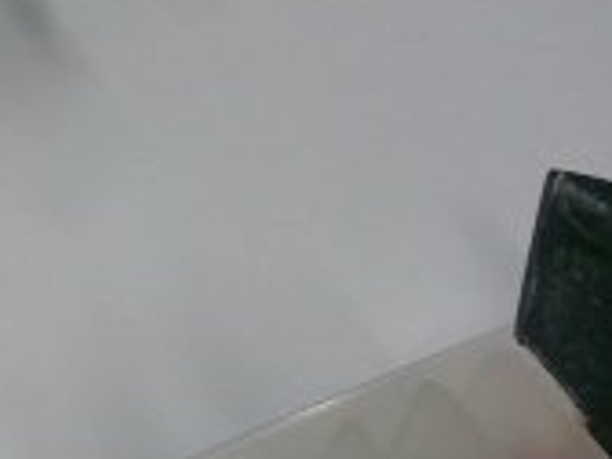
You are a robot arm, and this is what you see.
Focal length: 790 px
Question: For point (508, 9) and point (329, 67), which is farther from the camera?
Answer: point (508, 9)

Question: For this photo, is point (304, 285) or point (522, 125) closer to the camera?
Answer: point (304, 285)

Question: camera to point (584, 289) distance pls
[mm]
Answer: ~95 millimeters

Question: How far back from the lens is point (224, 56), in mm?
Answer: ~404 millimeters

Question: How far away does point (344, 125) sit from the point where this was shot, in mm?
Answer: ~378 millimeters

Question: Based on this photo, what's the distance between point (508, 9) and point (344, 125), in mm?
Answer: ~153 millimeters

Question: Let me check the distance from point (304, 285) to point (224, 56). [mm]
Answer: ~151 millimeters

